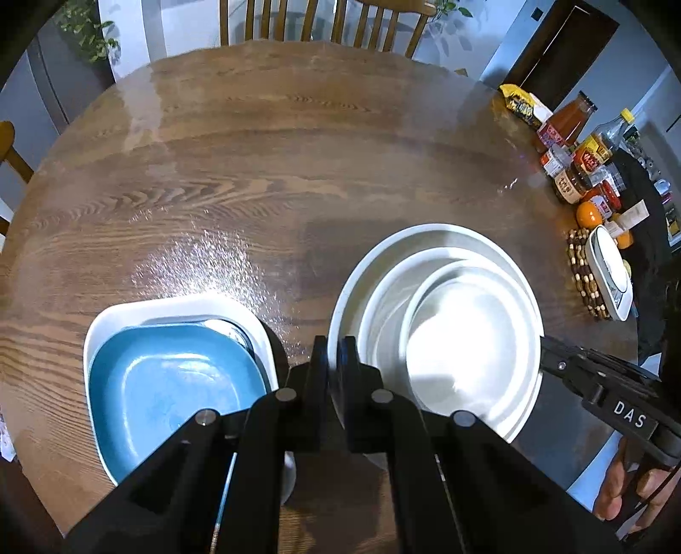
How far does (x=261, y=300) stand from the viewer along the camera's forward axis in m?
0.181

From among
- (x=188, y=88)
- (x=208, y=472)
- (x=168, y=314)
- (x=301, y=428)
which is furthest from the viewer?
(x=188, y=88)

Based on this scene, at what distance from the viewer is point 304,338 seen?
0.178m

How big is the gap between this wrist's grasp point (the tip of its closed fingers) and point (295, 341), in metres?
0.056

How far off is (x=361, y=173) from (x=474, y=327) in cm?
17.9

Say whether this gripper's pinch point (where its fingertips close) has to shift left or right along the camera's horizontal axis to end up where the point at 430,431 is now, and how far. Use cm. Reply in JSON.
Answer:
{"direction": "right", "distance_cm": 2.7}

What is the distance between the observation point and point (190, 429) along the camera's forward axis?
0.058 meters

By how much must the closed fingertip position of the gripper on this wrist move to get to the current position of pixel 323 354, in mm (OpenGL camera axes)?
(-8, 4, 26)

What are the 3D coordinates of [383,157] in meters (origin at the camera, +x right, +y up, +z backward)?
(0.045, 0.131, -0.258)

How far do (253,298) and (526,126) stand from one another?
0.673 metres

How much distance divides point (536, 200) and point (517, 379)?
1.070 ft

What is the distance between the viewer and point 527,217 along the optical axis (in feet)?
0.930

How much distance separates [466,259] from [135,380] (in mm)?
225

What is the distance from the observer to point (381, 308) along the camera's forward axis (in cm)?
12.2

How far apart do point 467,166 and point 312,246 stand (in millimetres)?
236

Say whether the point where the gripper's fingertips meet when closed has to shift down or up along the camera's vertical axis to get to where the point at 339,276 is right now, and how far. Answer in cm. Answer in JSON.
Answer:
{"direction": "up", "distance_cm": 3.6}

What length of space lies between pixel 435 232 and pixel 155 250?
0.686 ft

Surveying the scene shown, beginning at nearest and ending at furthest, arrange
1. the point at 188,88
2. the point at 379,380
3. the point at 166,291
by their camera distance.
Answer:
the point at 379,380 < the point at 166,291 < the point at 188,88

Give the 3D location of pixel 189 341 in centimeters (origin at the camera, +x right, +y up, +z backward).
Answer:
(-9.5, -3.9, -13.9)

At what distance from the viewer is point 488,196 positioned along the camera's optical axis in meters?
0.276

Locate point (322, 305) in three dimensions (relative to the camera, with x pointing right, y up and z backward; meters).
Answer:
(-0.014, -0.020, -0.189)

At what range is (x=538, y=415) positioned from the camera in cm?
18.7

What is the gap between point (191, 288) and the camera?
0.566 feet

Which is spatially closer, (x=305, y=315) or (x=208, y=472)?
(x=208, y=472)

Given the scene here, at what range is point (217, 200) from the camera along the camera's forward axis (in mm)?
202

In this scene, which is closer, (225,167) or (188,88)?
(225,167)

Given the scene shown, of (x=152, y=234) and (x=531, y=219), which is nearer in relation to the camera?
(x=152, y=234)
